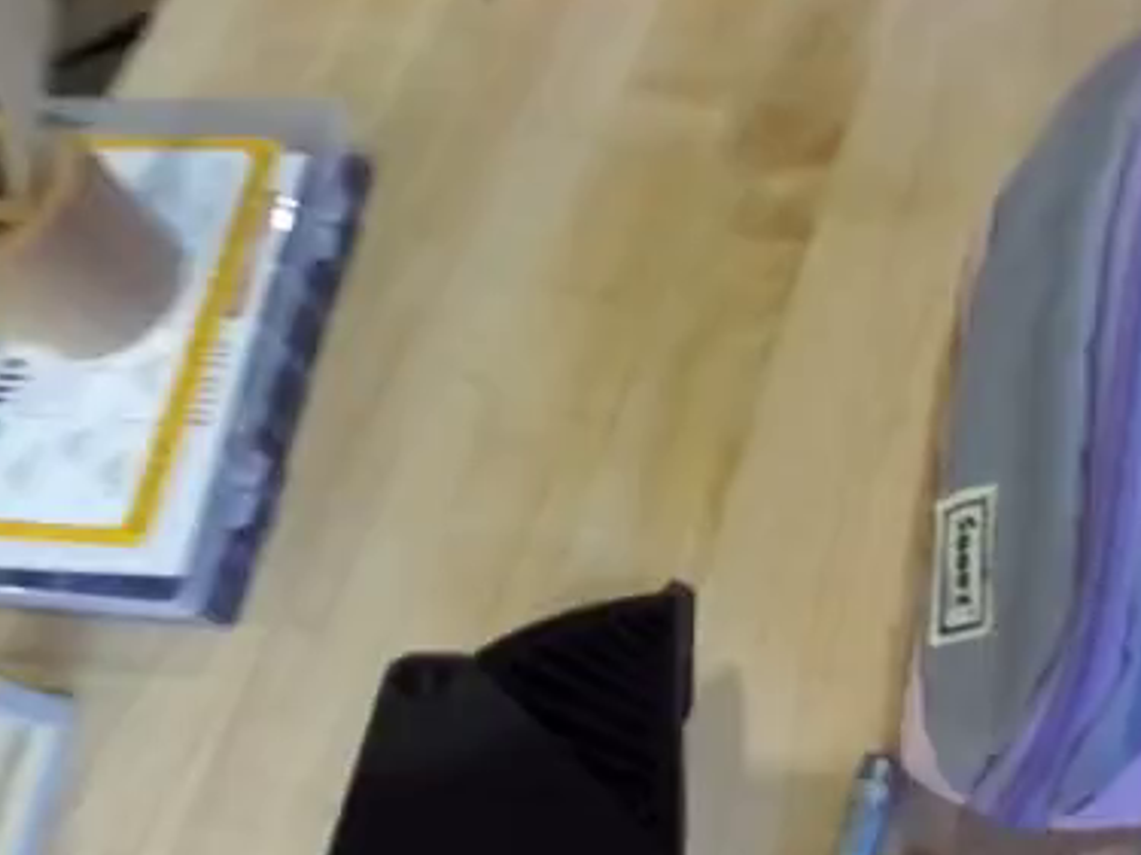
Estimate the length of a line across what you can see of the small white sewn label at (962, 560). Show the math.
Physical size: about 4.0 cm
Endpoints: (961, 641), (964, 492)
Size in the image = sqrt((964 - 961)^2 + (641 - 492)^2) = 149 px
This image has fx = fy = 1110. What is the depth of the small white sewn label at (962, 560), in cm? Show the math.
Depth = focal length * physical size / size in the image = 1110 * 4.0 / 149 = 29.8 cm
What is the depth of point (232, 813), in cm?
34.9
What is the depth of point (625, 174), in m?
0.411
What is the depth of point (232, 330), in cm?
37.1
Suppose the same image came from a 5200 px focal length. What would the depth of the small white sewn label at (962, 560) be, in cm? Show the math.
Depth = focal length * physical size / size in the image = 5200 * 4.0 / 149 = 139.6 cm
